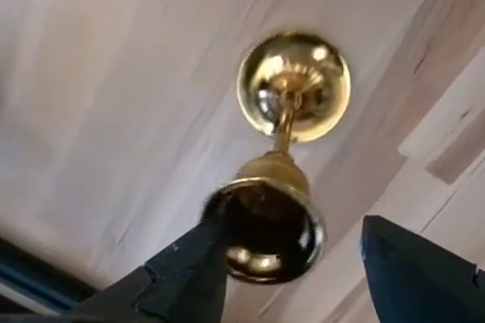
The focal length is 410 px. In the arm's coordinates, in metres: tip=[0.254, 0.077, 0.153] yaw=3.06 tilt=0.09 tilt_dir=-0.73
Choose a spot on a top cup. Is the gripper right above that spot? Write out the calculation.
Top cup: at (262, 232)
Going straight down, the gripper lands at: (296, 234)
Gap right in the image ≈ -0.010 m
Gap up in the image ≈ -0.001 m
Image right, in the arm's axes = (cos(yaw), sin(yaw)) = (cos(3.06), sin(3.06)) = (-0.997, 0.082)
Image up, in the arm's axes = (-sin(yaw), cos(yaw)) = (-0.082, -0.997)
Move = gap right · image right + gap up · image up = -0.010 · (-0.997, 0.082) + (-0.001) · (-0.082, -0.997) = (0.010, 0.000) m
Goal = tip + move = (0.254, 0.077) + (0.010, 0.000) = (0.264, 0.077) m
Length of the move = √(0.010² + 0.000²) = 0.010 m
Lined up (within 0.02 m)? 0.010 < 0.02, so yes
